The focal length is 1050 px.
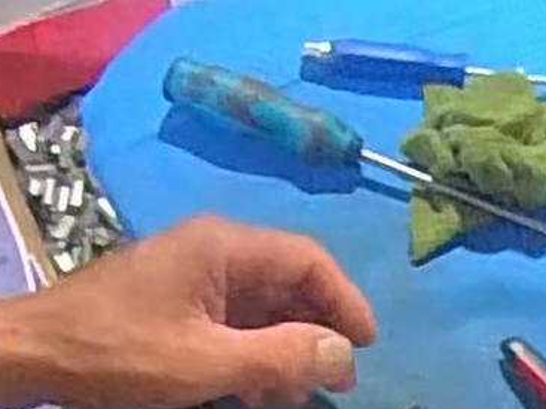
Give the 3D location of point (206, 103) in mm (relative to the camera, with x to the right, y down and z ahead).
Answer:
(-34, -53, 548)

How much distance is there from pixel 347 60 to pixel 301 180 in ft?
0.264

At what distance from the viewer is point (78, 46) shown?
1.222 metres

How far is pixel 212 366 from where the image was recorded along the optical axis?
0.404 m

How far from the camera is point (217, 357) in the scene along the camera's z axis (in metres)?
0.404

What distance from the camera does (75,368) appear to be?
1.327 feet

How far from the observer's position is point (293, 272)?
1.429 feet

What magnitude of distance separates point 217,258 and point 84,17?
85.5 cm

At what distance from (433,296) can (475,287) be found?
21mm

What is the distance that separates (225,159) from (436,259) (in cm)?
12.1

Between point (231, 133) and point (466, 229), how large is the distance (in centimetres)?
13.1

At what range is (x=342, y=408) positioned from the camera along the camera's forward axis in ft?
1.581

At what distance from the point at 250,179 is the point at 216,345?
0.521ft

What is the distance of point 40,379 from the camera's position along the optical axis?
0.410 m

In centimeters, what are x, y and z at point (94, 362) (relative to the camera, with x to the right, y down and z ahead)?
(-6.6, 5.8, 40.3)

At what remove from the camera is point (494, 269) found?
20.49 inches

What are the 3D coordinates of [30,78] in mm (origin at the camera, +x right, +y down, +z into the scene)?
(-280, -148, 1238)

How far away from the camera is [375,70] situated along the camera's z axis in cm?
57.8
